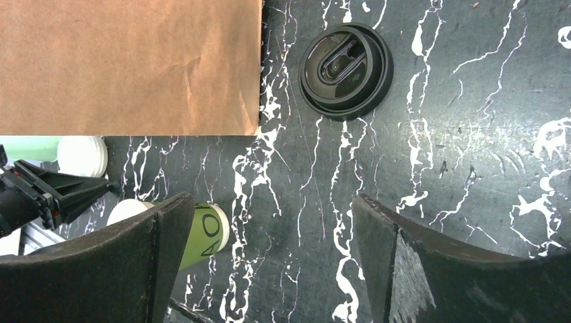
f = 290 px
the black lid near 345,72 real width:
8.7 cm.
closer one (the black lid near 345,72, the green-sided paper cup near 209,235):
The black lid.
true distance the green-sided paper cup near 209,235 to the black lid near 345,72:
22.3 cm.
